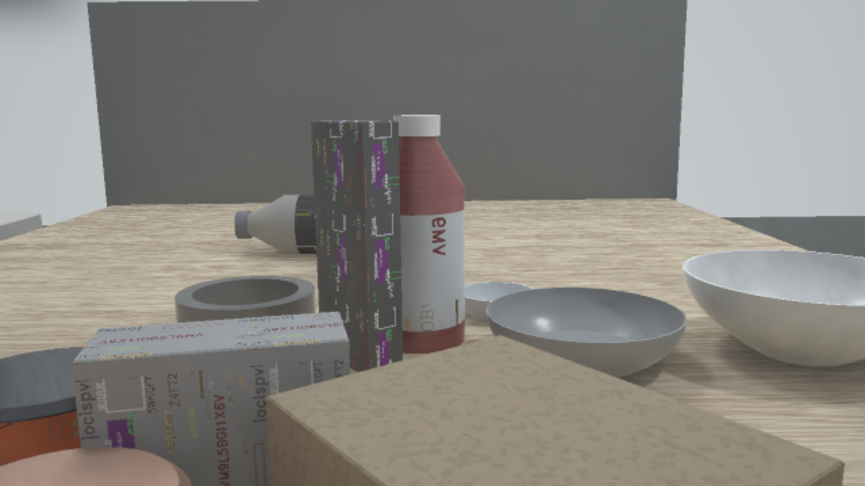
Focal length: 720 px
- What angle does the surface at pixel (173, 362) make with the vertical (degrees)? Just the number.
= 1
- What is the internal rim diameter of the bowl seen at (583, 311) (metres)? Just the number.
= 0.12
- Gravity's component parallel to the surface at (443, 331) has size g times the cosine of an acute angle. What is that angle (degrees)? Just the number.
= 1
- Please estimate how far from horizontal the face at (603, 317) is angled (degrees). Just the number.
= 47
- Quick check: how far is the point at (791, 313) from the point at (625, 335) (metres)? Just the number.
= 0.11
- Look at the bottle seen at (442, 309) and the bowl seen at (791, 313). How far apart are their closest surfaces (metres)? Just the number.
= 0.14
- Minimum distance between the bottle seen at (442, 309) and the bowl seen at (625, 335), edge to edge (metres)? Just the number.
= 0.02
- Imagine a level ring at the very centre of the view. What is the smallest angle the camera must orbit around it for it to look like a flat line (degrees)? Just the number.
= 11
